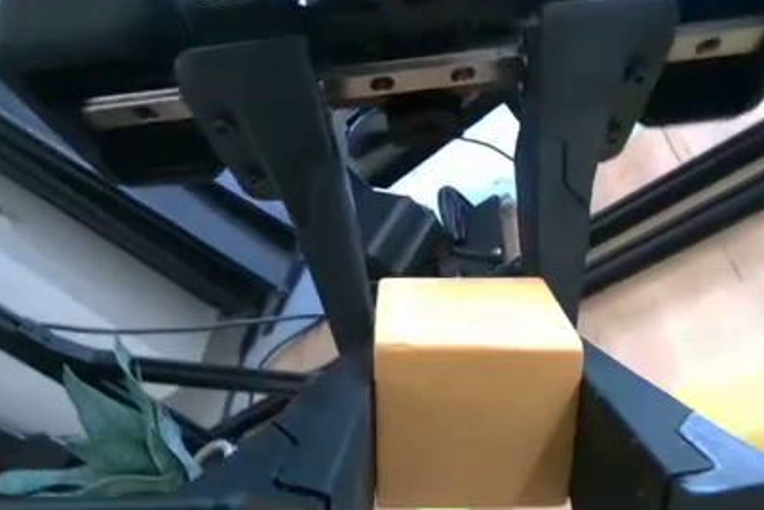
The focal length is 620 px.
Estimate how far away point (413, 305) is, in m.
0.104
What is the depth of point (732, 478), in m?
0.061
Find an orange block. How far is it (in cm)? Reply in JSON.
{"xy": [396, 432], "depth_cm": 9.3}
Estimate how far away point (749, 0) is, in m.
0.147
